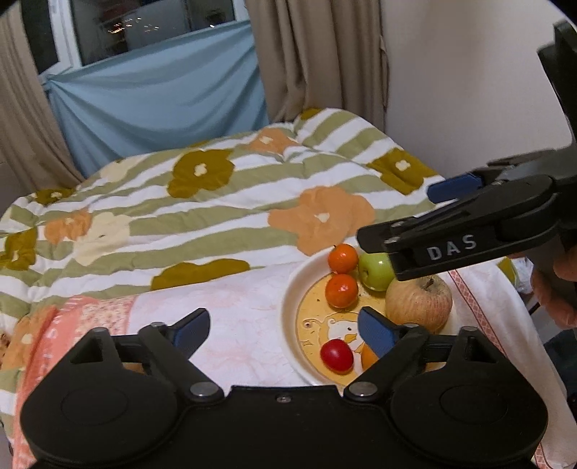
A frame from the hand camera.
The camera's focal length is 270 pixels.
Prompt: how wide the large orange seen at 341,290 is? Reply in plain English.
Response: To fit around the large orange seen at 341,290, the fingers should spread 4 cm.

Prompt: Seen from the camera, which is farther off, the red tomato seen at 335,352 or the green apple seen at 375,269? Reply in plain English.
Response: Looking at the red tomato seen at 335,352 and the green apple seen at 375,269, the one further back is the green apple.

Prompt: What depth would a depth sensor at the camera report for the striped flowered quilt seen at 207,210? Reply in plain English.
Response: The estimated depth of the striped flowered quilt seen at 207,210 from the camera is 75 cm.

